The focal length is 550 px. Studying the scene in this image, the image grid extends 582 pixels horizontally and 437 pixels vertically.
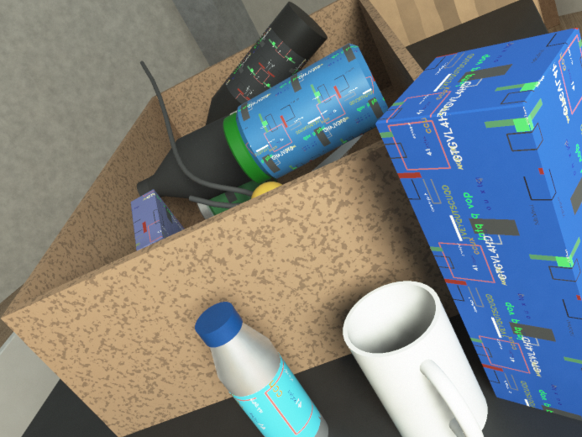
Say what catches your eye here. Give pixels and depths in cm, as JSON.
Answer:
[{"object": "box", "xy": [522, 218], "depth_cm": 26.8}, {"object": "bottle", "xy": [270, 60], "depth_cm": 80.3}, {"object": "mug", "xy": [413, 365], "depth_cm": 32.9}]

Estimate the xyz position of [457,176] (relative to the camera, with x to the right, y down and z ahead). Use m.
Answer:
(0.083, -0.021, 0.276)

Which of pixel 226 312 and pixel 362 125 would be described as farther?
pixel 362 125

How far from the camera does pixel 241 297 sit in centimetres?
45.7

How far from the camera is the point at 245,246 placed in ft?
1.42

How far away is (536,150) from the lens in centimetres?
23.9

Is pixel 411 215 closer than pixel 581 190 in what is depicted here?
No

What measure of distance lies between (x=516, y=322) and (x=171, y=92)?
786 mm

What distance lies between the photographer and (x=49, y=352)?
1.597 ft

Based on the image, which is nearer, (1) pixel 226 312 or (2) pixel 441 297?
(1) pixel 226 312

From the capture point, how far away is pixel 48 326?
47.2 cm

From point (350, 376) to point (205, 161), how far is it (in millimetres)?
331

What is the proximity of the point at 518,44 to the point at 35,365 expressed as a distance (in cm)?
216.0

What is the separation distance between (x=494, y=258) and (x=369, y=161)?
0.13 m

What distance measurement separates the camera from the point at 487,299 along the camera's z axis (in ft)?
1.06

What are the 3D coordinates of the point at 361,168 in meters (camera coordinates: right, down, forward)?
(0.051, -0.036, 0.399)

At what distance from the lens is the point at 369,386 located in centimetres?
44.8

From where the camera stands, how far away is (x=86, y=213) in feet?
2.07
